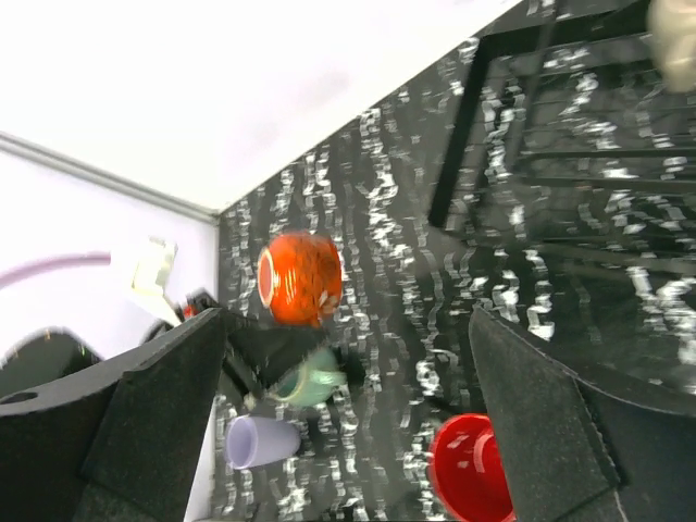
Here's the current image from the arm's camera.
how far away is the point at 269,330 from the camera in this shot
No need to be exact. 36 cm
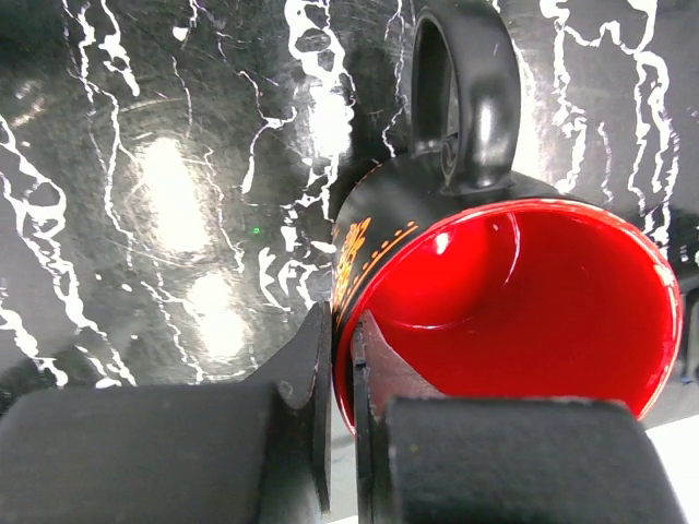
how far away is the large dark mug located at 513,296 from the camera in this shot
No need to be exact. 19 cm
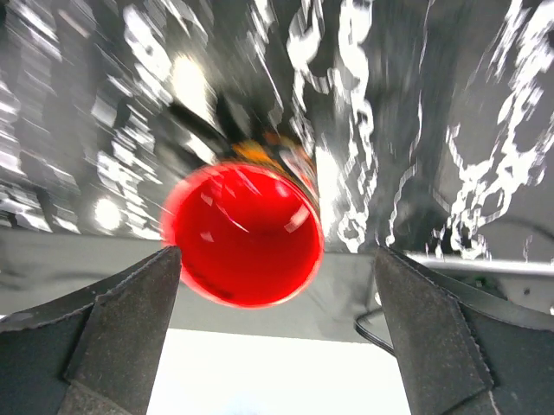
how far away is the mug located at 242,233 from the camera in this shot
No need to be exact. 30 cm
